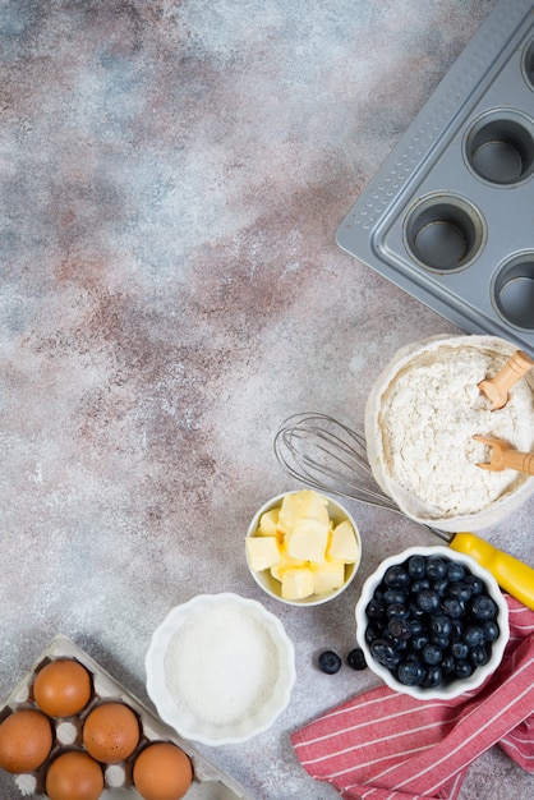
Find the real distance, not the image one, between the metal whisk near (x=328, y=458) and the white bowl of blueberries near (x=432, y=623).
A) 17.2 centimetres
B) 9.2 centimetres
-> A
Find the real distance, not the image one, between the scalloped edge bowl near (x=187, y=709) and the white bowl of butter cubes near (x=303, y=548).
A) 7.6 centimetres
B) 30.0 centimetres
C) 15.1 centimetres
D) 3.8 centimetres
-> C
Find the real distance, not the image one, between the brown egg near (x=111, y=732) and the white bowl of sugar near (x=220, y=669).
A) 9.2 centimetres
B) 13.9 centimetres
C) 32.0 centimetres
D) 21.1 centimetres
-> A
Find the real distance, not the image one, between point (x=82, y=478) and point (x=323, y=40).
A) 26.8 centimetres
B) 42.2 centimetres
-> B
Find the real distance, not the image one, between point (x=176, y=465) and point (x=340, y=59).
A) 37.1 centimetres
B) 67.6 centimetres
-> A
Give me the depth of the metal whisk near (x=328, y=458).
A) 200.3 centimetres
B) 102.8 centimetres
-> B
